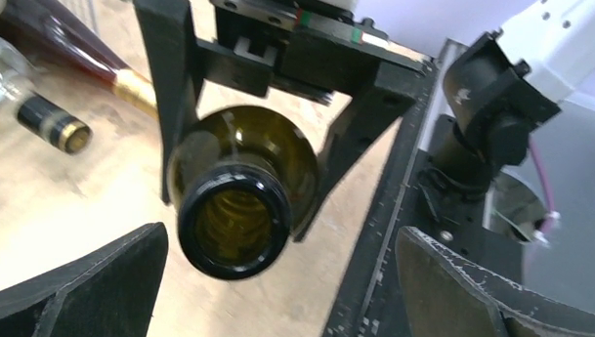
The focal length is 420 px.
How far would I have to move to get from the surface at (x=376, y=267) to the surface at (x=526, y=193) in a straight line?
A. 206 mm B. 370 mm C. 115 mm
Answer: A
Which one is farther, camera-wise: the surface at (x=526, y=193) or the surface at (x=25, y=308)?
A. the surface at (x=526, y=193) B. the surface at (x=25, y=308)
Answer: A
how far is the surface at (x=162, y=104) from the surface at (x=245, y=105) in real life
A. 88 mm B. 41 mm
Answer: B
Please tell me the depth of the surface at (x=364, y=308) as seen from the camera.
A. 179 mm B. 337 mm
Answer: B
